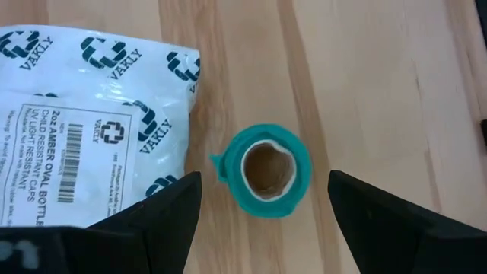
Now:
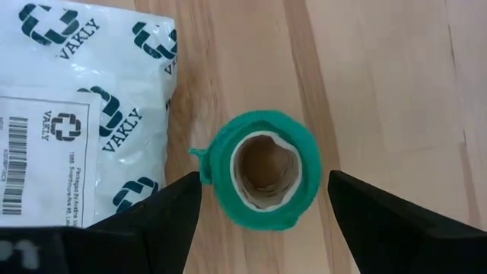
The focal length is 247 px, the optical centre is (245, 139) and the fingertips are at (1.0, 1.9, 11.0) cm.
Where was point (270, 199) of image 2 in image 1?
[272, 194]
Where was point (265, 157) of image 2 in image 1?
[267, 162]
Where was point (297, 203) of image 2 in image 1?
[294, 194]
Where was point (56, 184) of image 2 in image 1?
[102, 178]
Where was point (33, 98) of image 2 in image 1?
[88, 109]
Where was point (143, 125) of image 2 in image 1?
[172, 132]
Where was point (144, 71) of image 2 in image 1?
[174, 90]
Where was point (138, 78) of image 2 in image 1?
[169, 95]
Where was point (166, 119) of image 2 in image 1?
[188, 129]
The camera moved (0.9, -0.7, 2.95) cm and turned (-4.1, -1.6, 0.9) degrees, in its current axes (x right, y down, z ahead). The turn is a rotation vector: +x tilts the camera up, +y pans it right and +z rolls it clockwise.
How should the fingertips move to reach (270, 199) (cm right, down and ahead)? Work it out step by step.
In image 1: (272, 194)
Lens distortion: small
Corrected for the turn = (272, 194) rotated by (4.1, 1.6, -0.9) degrees = (279, 175)
Shift in y = 175 - 199 = -24 px
Pixels from centre = 175 - 139 = 36 px
Depth = (focal length * move down - pixels from centre * move ahead) / shift = (247 * (-0.7) - 36 * 2.95) / (-24) = (-172.9 - 106.2) / (-24) = -279.1 / (-24) = 11.6 cm
Right of the camera = (x - centre x) * depth / focal length = (270 - 245) * 11.6 / 247 = 1.2 cm
Down from the camera = (y - centre y) * depth / focal length = (199 - 139) * 11.6 / 247 = 2.8 cm
From the fingertips = (right, down, depth) - fingertips = (1.2, 2.8, 11.6) - (1.0, 1.9, 11.0) = (0.2, 0.9, 0.6) cm
If I closed now, would that point be between the fingertips? maybe
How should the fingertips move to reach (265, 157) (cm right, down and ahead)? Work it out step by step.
In image 1: (267, 162)
Lens distortion: small, but the point shifts too little to triangulate reliably
Depth by eye ~ 14.5 cm
Right of the camera = (x - centre x) * depth / focal length = (265 - 245) * 14.5 / 247 = 1.2 cm
Down from the camera = (y - centre y) * depth / focal length = (157 - 139) * 14.5 / 247 = 1.1 cm
From the fingertips = (right, down, depth) - fingertips = (1.2, 1.1, 14.5) - (1.0, 1.9, 11.0) = (0.2, -0.8, 3.5) cm
If I closed now, would that point be between the fingertips? no
